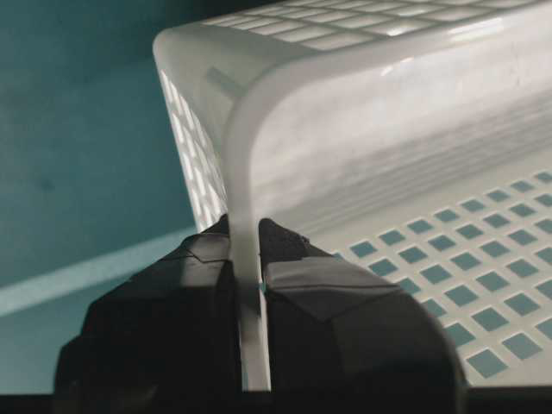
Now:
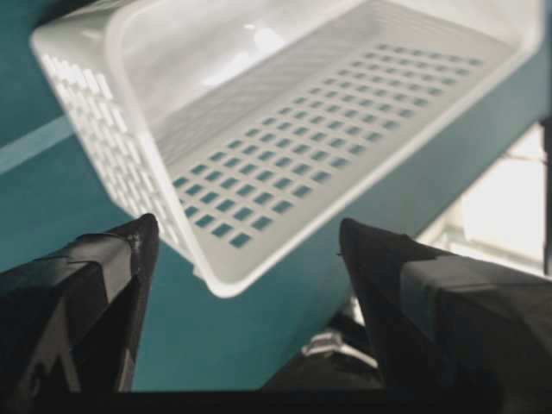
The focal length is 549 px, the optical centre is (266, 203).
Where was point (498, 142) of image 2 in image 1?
out of view
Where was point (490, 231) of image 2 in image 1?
out of view
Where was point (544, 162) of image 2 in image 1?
out of view
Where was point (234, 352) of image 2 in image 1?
out of view
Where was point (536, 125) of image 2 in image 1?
out of view
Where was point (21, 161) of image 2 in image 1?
[109, 276]
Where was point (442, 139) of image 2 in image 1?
out of view
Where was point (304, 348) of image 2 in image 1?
out of view
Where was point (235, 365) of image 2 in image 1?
out of view
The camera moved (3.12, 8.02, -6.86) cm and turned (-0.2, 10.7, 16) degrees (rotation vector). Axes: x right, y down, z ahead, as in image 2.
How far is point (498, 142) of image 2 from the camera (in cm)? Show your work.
Match in image 1: out of view, so can't triangulate
Depth by eye ~ 61.2 cm
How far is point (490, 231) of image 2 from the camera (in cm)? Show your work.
Match in image 1: out of view, so can't triangulate
Depth by eye ~ 161.1 cm
